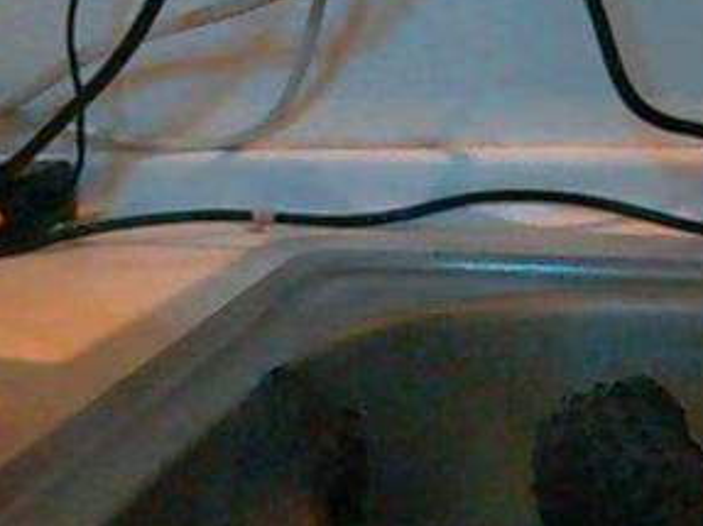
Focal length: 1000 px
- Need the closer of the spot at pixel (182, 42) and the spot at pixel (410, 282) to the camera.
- The spot at pixel (410, 282).
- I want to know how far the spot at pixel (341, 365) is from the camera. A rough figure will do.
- Around 14 inches.
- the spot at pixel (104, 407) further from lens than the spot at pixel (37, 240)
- No.
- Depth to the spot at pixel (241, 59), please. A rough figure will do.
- Around 20 inches.
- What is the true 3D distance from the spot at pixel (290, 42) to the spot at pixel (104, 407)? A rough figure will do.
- Around 10 inches.
